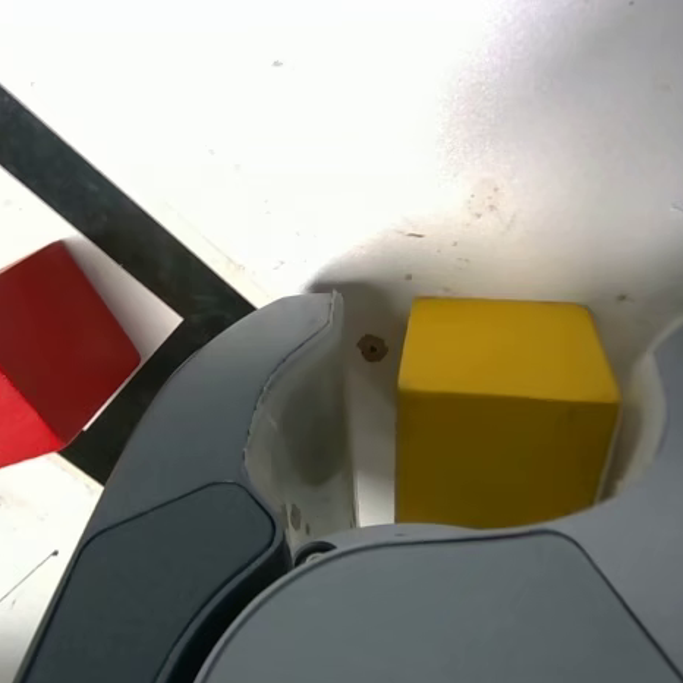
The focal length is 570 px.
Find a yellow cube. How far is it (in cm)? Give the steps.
Location: (503, 418)
Edges: (396, 410), (617, 418)
Size in pixels = sqrt((617 - 396)^2 + (418 - 410)^2) = 221 px
Real size: about 3.9 cm
Distance from the camera = focal length * real size / size in pixels = 570 * 3.9 / 221 = 10.1 cm
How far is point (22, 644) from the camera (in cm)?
27.1
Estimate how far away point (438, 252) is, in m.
0.13
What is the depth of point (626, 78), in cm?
10.8
